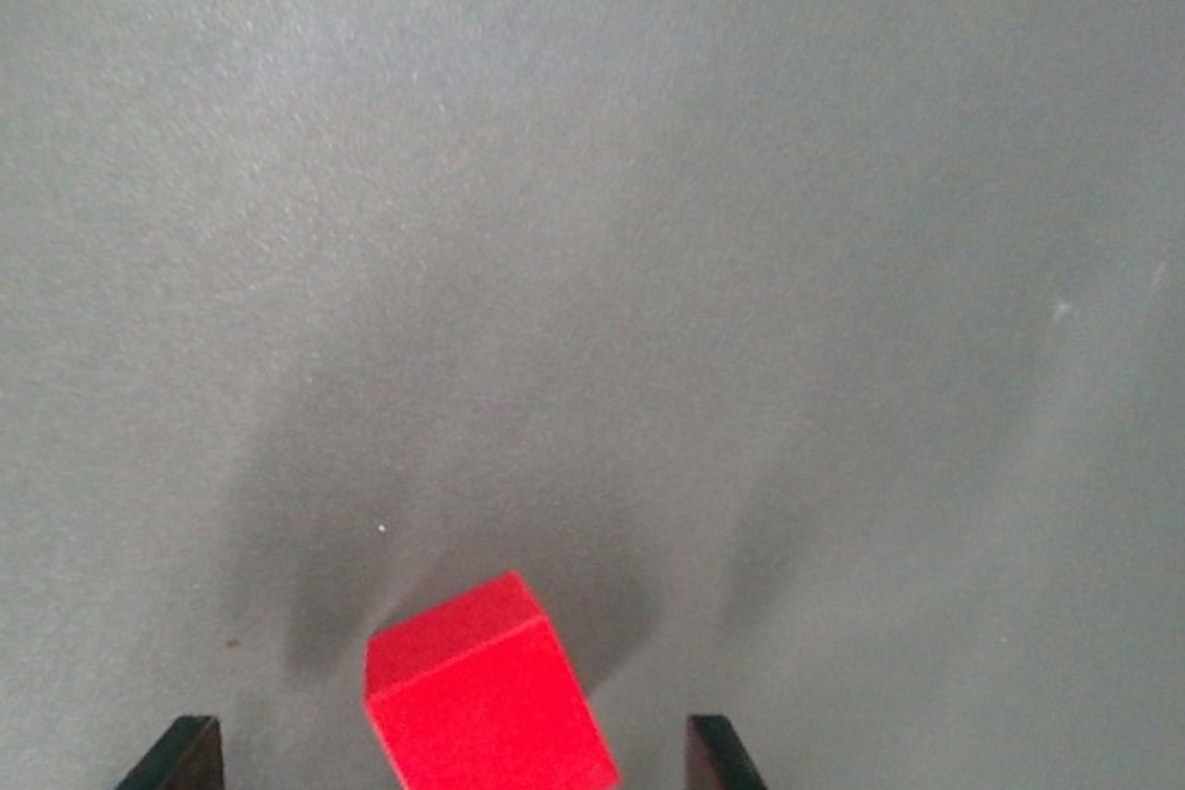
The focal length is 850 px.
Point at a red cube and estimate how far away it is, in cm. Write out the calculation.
Position in the image: (487, 719)
Edge pixels: (392, 763), (577, 674)
Apparent size = √((577 − 392)² + (763 − 674)²) = 205 px
True size ≈ 3.3 cm
Distance = focal length × true size ÷ apparent size = 850 × 3.3 ÷ 205 = 13.7 cm
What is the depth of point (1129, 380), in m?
0.196
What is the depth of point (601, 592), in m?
0.184
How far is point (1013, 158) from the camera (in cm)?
18.9
